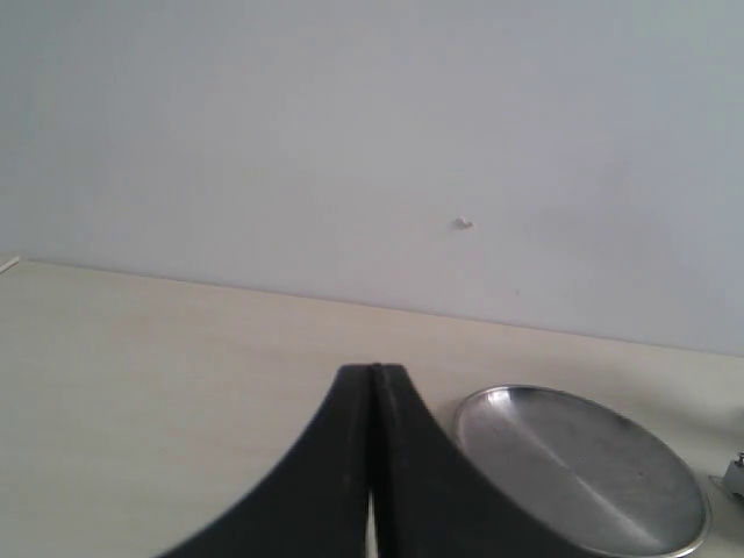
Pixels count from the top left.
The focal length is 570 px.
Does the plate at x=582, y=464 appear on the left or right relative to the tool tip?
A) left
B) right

B) right

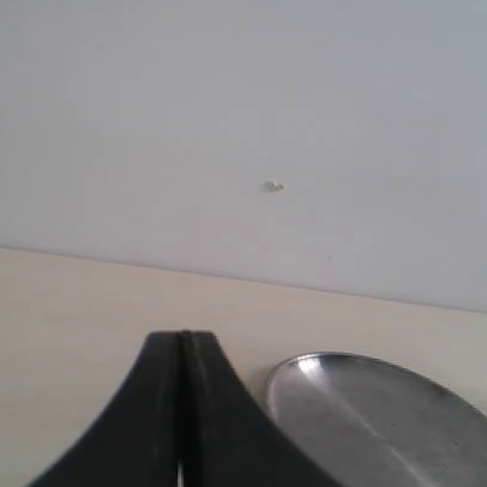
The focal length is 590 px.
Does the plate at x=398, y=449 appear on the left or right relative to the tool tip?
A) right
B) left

A) right

